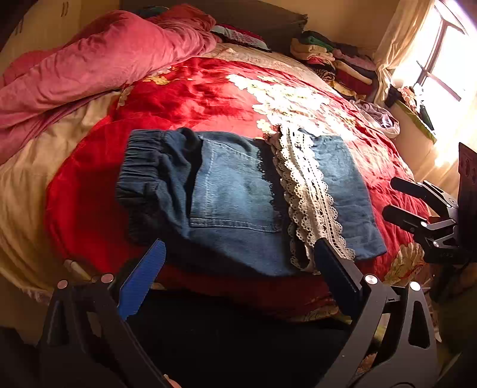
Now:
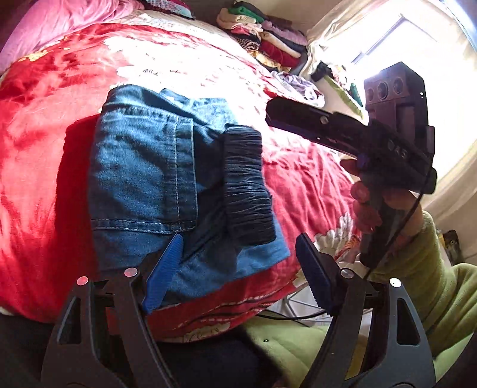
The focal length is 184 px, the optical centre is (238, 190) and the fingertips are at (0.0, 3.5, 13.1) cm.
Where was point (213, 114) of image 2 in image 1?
[336, 150]
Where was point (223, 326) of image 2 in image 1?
[334, 309]
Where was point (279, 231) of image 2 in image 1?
[381, 236]
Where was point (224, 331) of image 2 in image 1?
[333, 314]
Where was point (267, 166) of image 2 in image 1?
[370, 190]
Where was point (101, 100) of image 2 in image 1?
[256, 132]
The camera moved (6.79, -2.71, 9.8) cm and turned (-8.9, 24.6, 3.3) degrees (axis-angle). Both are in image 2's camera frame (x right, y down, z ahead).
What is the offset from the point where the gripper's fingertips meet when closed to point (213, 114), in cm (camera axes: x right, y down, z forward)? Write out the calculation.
Same point in image 1: (336, 150)
Lens distortion: too large to triangulate
Depth: about 21.6 cm
Right of the camera: about -3.1 cm
Down from the camera: about -9.5 cm
From the fingertips = (right, down, depth) - fingertips = (-3.1, -9.5, 21.6) - (0.0, 3.5, 13.1) = (-3.1, -13.0, 8.5) cm
Would the fingertips close on that exact spot? no
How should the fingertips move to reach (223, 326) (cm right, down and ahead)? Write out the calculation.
Same point in image 1: (334, 309)
Lens distortion: large, but it has little effect on this depth
With the camera's turn undone = (334, 309) rotated by (8.9, -24.6, -3.3) degrees = (249, 259)
Parallax in y = 259 - 326 = -67 px
Pixels from centre = 259 - 190 = 69 px
Depth = (focal length * move down - pixels from centre * move ahead) / parallax = (184 * (-2.71) - 69 * 9.8) / (-67) = (-498.64 - 676.2) / (-67) = -1174.84 / (-67) = 17.5 cm
Right of the camera: about -1.7 cm
Down from the camera: about 16.1 cm
From the fingertips = (right, down, depth) - fingertips = (-1.7, 16.1, 17.5) - (0.0, 3.5, 13.1) = (-1.7, 12.6, 4.4) cm
Would the fingertips close on that exact spot? no
